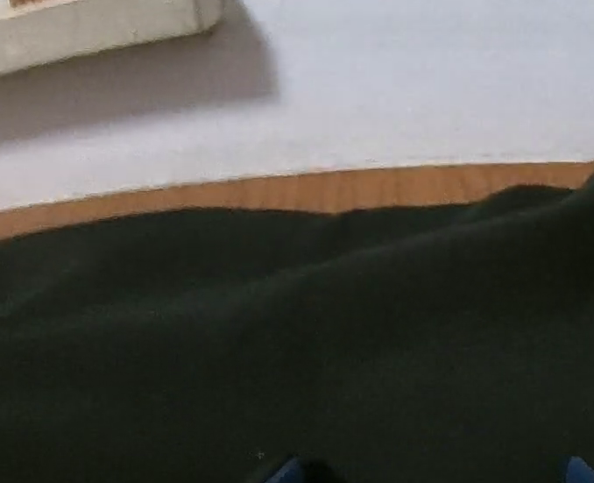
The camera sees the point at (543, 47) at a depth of 318 mm.
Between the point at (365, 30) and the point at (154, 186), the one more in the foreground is the point at (365, 30).
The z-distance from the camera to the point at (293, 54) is 325 mm.
